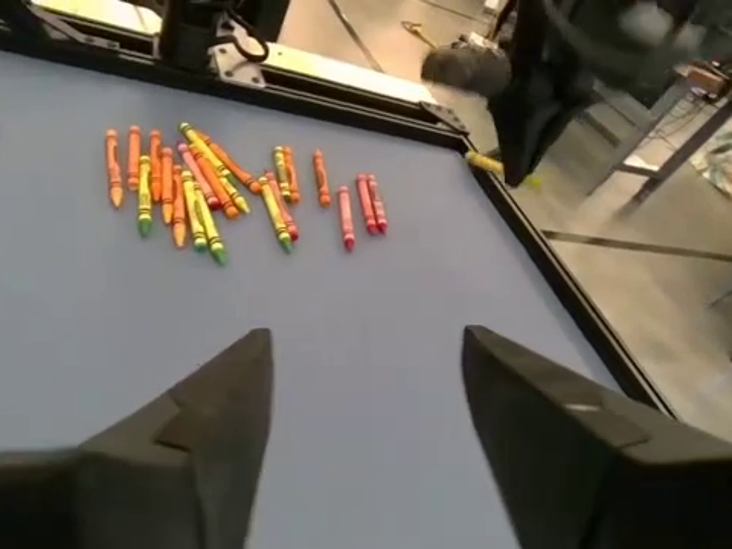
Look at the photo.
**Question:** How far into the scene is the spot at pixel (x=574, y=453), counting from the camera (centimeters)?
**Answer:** 7 cm

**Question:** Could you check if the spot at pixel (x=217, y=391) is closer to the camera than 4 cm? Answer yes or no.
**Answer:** no

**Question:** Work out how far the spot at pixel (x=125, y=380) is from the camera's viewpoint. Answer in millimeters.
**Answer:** 268 mm

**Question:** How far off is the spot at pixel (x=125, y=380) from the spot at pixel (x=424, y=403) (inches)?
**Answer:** 8 in

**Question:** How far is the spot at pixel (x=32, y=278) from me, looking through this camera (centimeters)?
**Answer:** 28 cm

